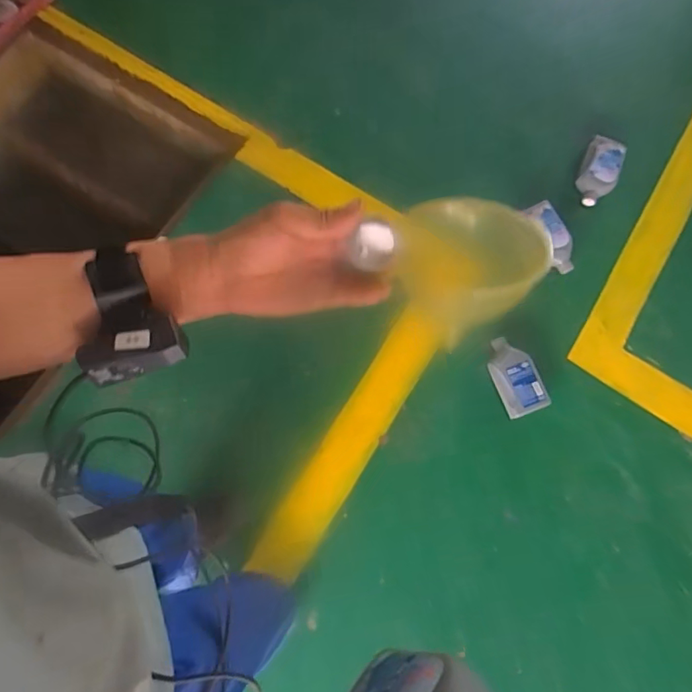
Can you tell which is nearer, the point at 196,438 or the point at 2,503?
the point at 2,503

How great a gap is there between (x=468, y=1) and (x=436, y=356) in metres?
1.23

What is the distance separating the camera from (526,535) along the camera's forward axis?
1.38 m

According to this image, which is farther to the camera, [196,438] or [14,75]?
[14,75]

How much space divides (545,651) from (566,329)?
0.85 metres

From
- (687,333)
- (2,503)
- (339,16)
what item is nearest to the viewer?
(2,503)

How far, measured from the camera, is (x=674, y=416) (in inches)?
54.76

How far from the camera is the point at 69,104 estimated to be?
5.938 ft

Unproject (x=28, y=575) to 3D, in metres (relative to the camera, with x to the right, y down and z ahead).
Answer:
(-0.235, 0.169, 0.382)

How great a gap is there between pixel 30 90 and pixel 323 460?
5.309ft

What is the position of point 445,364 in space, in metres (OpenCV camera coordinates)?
(0.271, 0.051, 1.407)

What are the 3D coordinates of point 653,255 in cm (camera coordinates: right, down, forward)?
(91.4, -27.0, 153.2)

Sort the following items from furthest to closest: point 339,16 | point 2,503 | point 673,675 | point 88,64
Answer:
point 339,16 → point 88,64 → point 673,675 → point 2,503

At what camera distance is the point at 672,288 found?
148.2 centimetres

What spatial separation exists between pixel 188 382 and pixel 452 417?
723 mm

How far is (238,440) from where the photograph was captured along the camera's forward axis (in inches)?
55.74

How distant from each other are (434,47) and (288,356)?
1144mm

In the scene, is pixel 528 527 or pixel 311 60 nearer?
pixel 528 527

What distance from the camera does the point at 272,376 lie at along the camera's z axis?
142.1cm

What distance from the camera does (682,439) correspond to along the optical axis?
54.21 inches

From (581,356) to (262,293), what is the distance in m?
1.26

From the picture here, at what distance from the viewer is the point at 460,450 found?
1420 millimetres

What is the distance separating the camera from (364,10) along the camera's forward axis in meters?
1.78
